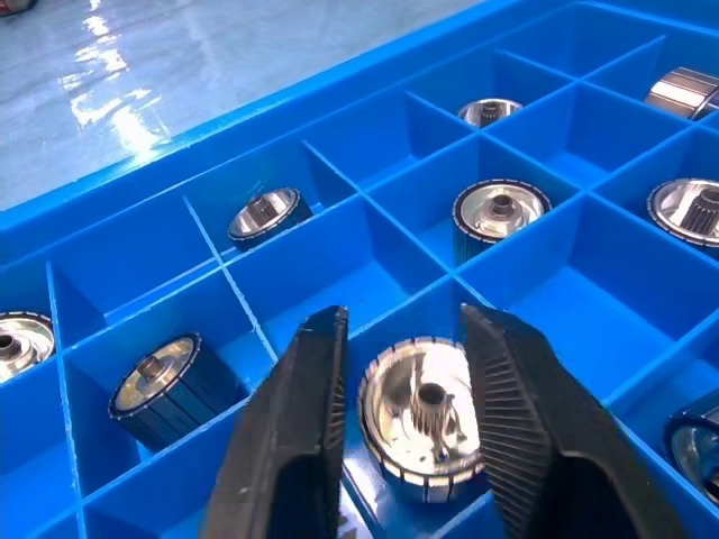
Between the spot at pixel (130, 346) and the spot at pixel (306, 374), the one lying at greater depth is the spot at pixel (130, 346).
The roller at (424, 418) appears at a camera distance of 12 cm.
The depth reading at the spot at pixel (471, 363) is 9 cm.
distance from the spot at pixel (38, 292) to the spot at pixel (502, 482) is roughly 19 cm
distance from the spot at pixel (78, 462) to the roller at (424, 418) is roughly 9 cm
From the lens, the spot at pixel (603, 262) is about 17 cm away.
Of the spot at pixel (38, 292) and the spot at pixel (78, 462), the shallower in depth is the spot at pixel (78, 462).
